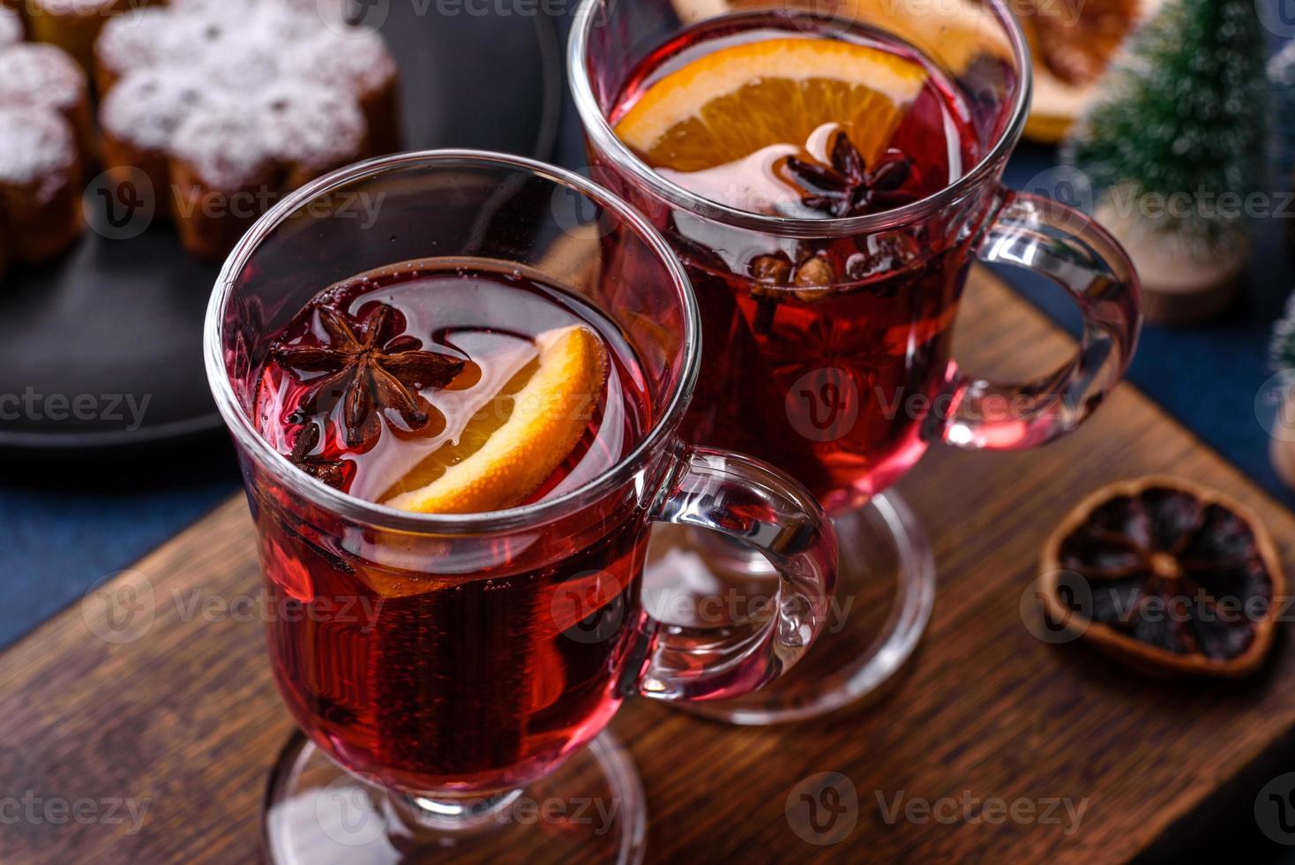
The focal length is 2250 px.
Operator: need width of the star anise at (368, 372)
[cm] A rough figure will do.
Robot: 3
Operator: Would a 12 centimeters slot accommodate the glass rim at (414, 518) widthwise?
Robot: Yes
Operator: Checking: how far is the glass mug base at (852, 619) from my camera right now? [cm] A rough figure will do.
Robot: 44
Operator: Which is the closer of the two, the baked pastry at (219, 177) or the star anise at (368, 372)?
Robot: star anise
